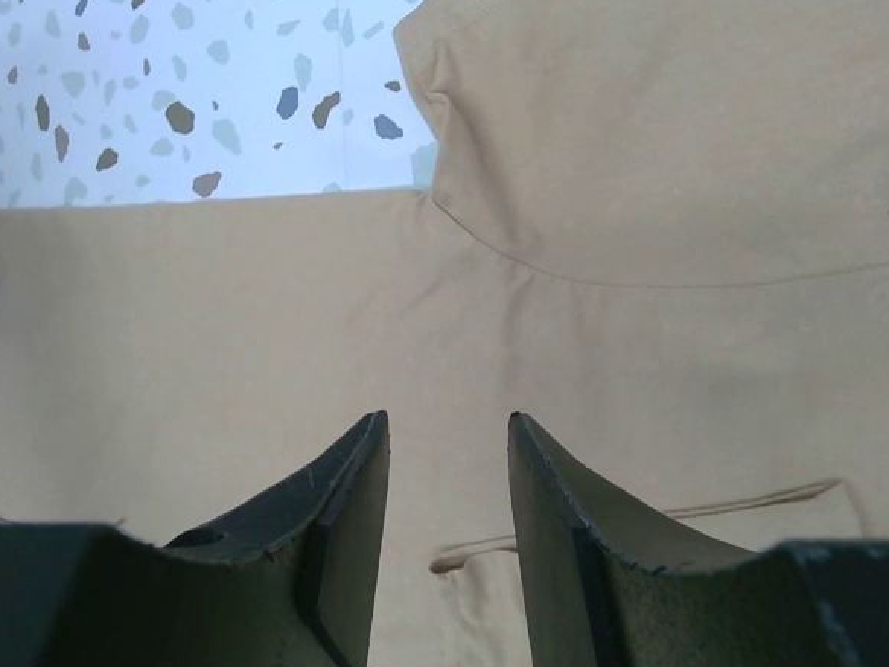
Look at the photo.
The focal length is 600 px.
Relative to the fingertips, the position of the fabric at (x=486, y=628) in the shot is lower.
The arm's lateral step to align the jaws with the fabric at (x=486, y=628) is 0.018 metres right.
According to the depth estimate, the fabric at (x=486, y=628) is 0.287 metres from the camera.
